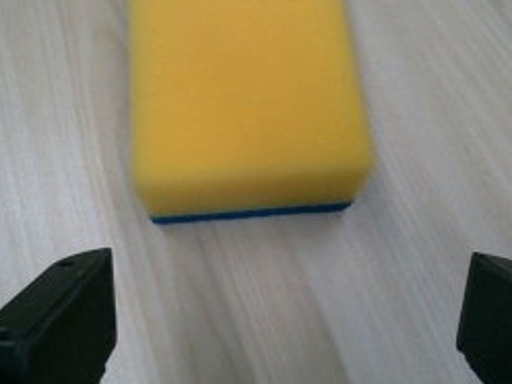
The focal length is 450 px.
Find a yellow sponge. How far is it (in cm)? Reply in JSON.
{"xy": [250, 141], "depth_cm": 12.8}
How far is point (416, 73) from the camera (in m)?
0.174
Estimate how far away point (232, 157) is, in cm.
12.6
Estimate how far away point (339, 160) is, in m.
0.127
